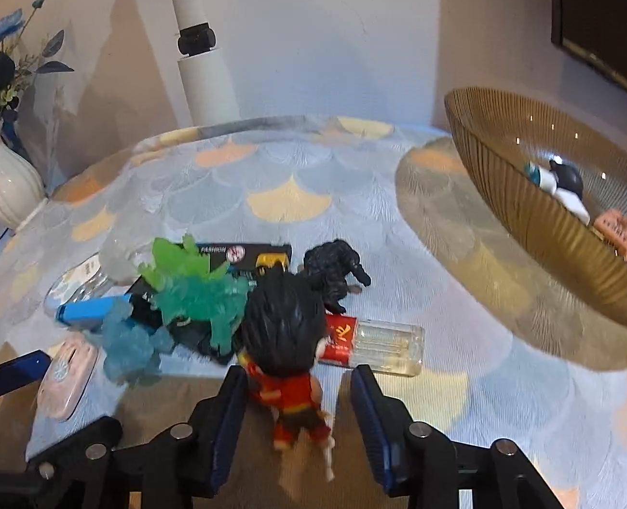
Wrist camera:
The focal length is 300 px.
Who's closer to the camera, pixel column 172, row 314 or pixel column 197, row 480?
Pixel column 197, row 480.
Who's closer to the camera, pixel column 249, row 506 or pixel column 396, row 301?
Pixel column 249, row 506.
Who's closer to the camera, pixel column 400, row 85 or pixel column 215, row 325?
Pixel column 215, row 325.
